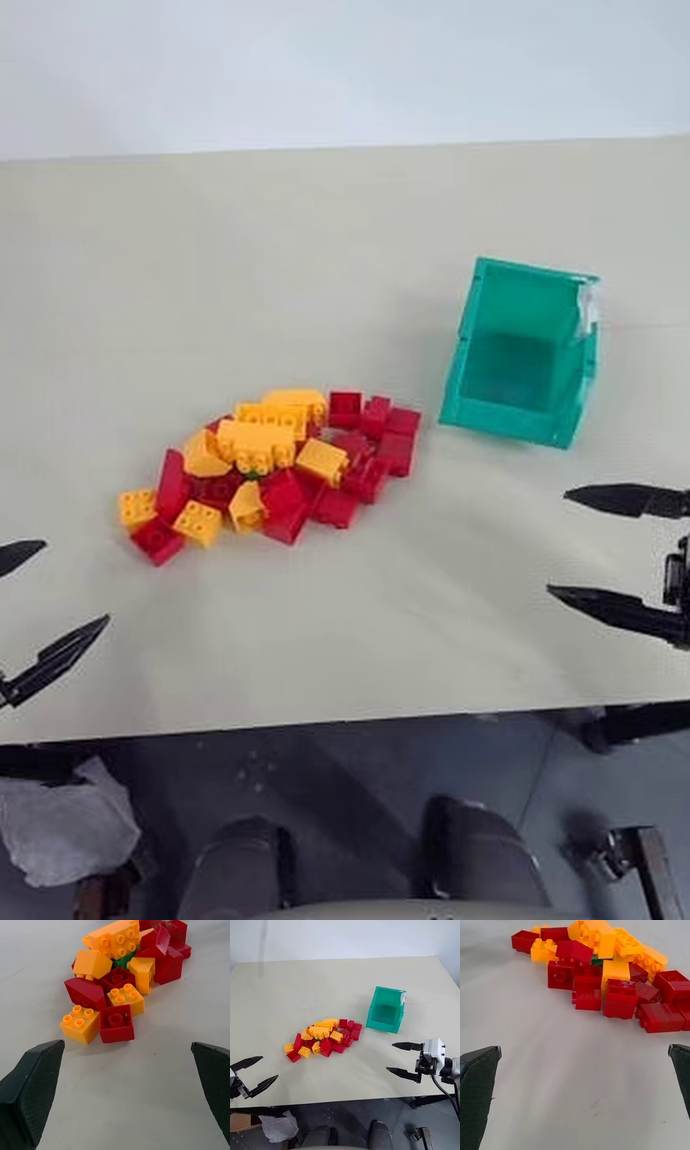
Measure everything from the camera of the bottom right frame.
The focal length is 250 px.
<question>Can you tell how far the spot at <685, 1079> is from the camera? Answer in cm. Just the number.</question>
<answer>9.1</answer>
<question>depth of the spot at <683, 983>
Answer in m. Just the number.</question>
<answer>0.271</answer>
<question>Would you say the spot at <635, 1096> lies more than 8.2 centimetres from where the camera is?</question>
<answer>yes</answer>
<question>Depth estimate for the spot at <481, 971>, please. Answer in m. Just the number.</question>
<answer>0.330</answer>
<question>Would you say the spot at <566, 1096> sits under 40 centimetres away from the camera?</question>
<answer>yes</answer>
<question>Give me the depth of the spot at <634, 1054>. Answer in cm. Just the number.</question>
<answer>23.1</answer>
